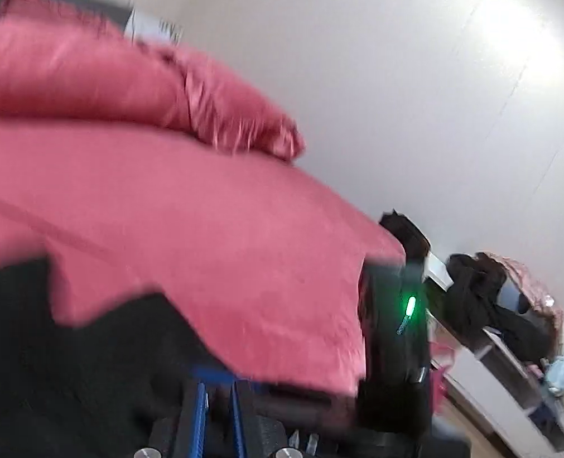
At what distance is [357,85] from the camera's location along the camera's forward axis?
5.789ft

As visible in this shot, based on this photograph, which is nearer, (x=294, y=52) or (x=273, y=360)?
(x=273, y=360)

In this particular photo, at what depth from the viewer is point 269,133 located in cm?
110.8

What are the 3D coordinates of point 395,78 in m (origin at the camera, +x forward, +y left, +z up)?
(1.677, -0.642, 0.836)

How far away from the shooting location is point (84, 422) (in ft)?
0.570

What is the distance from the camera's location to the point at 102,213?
0.410 m

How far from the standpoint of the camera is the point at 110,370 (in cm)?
21.9

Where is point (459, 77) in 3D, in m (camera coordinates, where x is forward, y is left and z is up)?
(1.551, -0.982, 0.854)

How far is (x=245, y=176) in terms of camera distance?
0.870 metres

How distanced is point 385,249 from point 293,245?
1.612 feet

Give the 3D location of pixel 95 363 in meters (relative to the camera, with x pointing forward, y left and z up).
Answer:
(0.212, 0.138, -0.097)

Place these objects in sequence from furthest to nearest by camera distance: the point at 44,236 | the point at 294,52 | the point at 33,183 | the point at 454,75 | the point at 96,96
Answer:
the point at 294,52, the point at 454,75, the point at 96,96, the point at 33,183, the point at 44,236

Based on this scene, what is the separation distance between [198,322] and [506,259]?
1.813 meters

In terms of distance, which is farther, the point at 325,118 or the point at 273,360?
the point at 325,118

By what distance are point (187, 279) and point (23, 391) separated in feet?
0.808

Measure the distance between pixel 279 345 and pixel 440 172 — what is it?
1607mm

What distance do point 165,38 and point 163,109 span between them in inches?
68.59

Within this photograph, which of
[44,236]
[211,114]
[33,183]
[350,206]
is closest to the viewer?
[44,236]

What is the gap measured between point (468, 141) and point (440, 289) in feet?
2.587

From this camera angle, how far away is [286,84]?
6.316ft

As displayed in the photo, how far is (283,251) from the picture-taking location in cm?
61.4

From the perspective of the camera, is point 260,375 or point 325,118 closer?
point 260,375

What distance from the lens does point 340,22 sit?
5.697 ft
